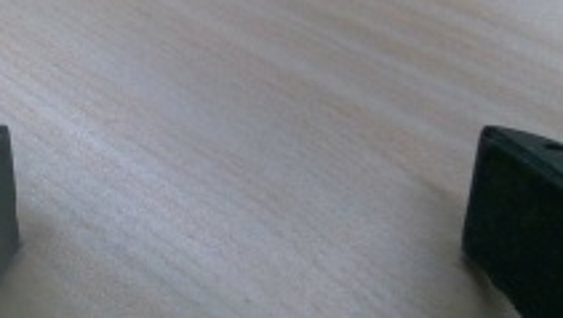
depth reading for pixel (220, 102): 11.6 centimetres
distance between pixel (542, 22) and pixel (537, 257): 7.2 centimetres
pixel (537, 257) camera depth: 8.3 centimetres
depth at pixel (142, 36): 12.1 centimetres
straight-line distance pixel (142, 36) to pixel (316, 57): 3.7 centimetres
